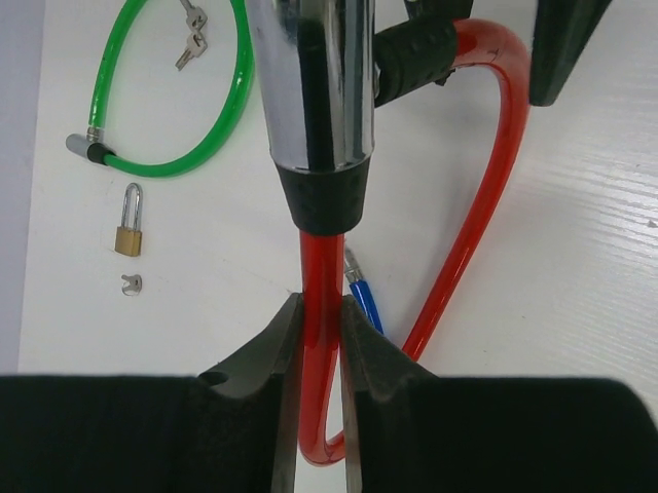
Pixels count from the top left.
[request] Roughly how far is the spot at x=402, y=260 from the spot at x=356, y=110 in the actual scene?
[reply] 190 millimetres
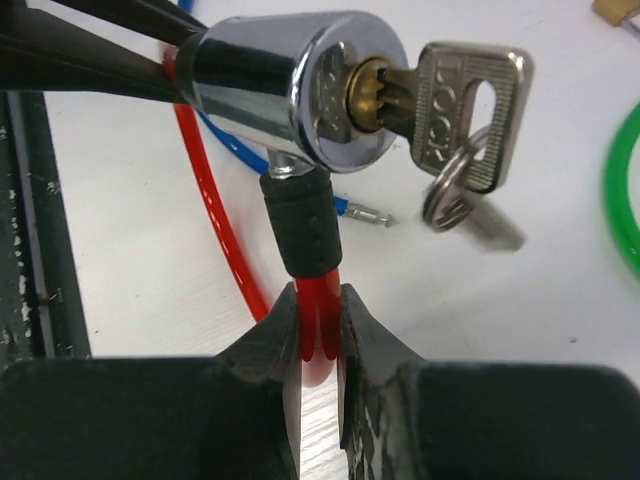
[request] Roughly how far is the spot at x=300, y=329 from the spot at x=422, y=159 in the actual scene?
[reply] 61 millimetres
